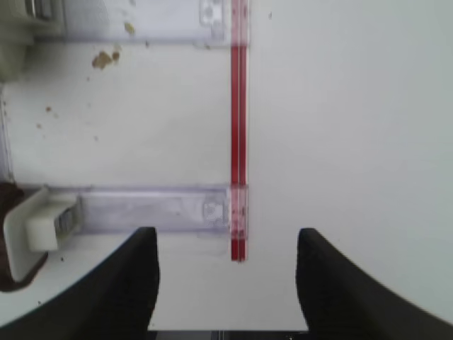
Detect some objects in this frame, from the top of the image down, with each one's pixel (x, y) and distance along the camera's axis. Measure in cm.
clear plastic strip: [197, 22], 22.1 cm
red strip: [238, 52], 22.5 cm
clear plastic strip: [196, 209], 24.5 cm
white plastic block: [52, 224], 20.4 cm

